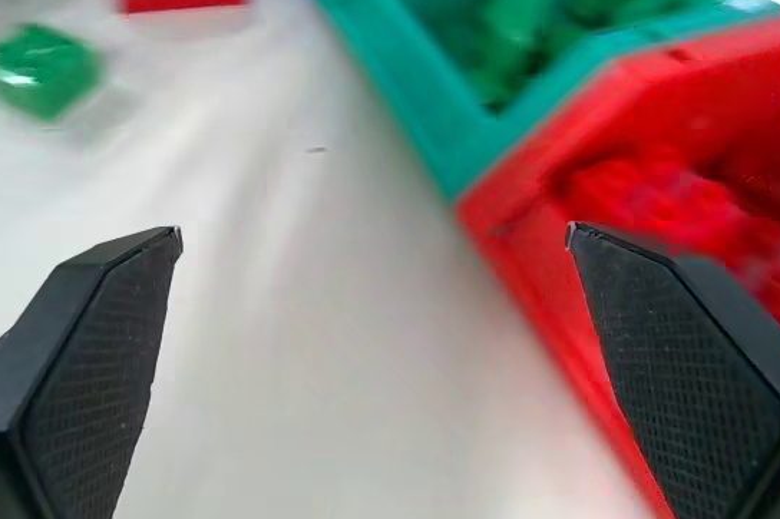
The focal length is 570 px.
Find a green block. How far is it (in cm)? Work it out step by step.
Position in the image: (37, 69)
Opposite edges: (1, 99), (75, 39)
Apparent size = √((75 - 1)² + (99 - 39)²) = 95 px
Real size ≈ 3.8 cm
Distance from the camera = focal length × real size / apparent size = 570 × 3.8 / 95 = 22.8 cm
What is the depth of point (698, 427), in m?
0.07
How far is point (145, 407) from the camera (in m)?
0.08
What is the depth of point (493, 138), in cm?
18.4
